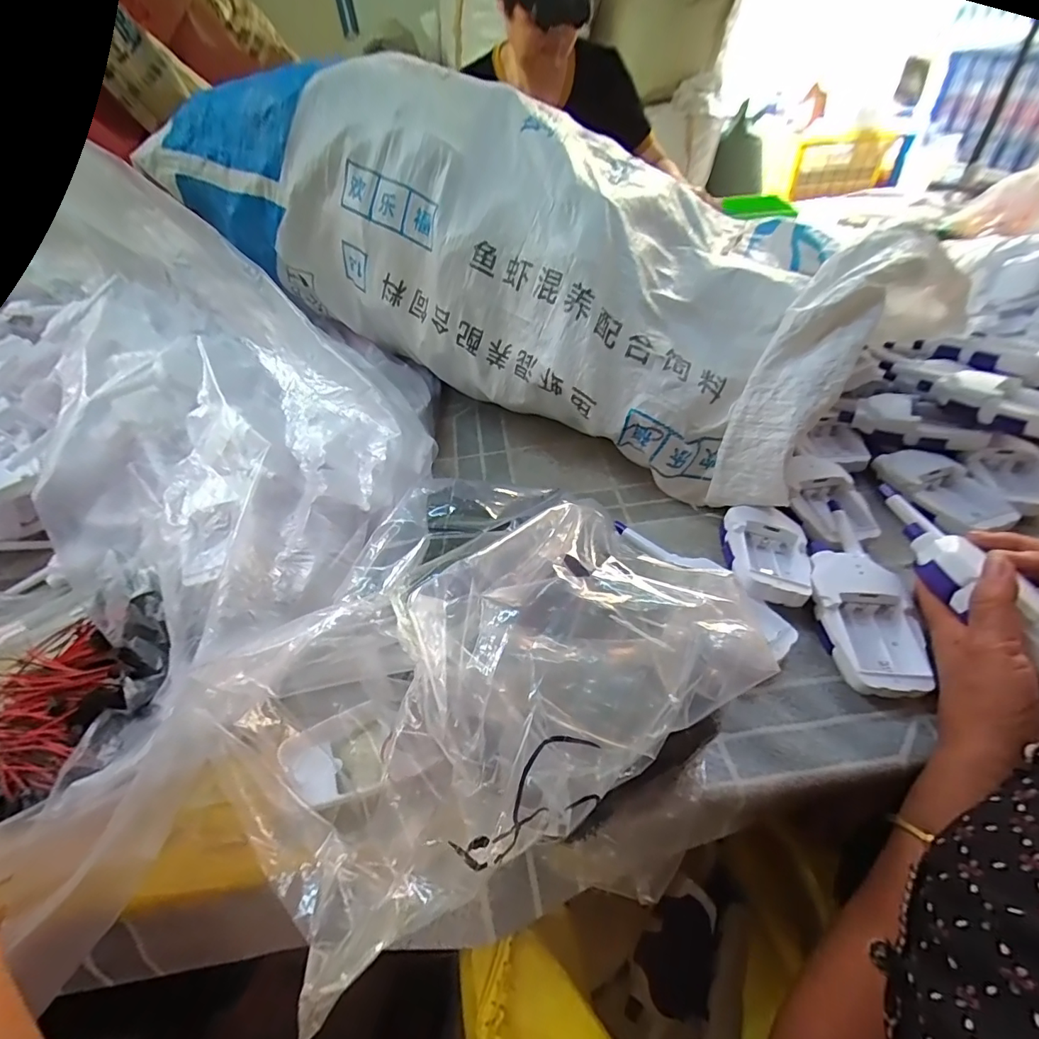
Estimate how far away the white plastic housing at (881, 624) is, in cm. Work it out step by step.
Endpoints: (843, 551), (891, 697)
True size ~ 11.4 cm
Apparent size = sqrt((891 - 843)**2 + (697 - 551)**2) = 154 px
Focal length ~ 480 px
Depth = focal length * true size / apparent size = 480 * 11.4 / 154 = 35.5 cm
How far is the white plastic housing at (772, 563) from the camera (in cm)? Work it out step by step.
Endpoints: (766, 507), (767, 602)
True size ~ 7.9 cm
Apparent size = sqrt((767 - 766)**2 + (602 - 507)**2) = 95 px
Depth = focal length * true size / apparent size = 480 * 7.9 / 95 = 39.9 cm
